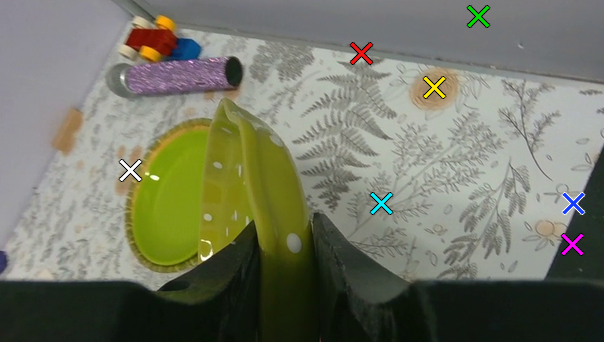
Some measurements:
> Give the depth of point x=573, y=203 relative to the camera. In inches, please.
9.1 in
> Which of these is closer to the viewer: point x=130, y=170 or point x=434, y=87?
point x=434, y=87
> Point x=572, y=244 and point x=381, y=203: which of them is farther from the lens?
point x=381, y=203
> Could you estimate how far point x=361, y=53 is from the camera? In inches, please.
14.0 in
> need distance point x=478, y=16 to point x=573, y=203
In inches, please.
6.1 in
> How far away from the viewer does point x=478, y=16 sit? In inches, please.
10.9 in
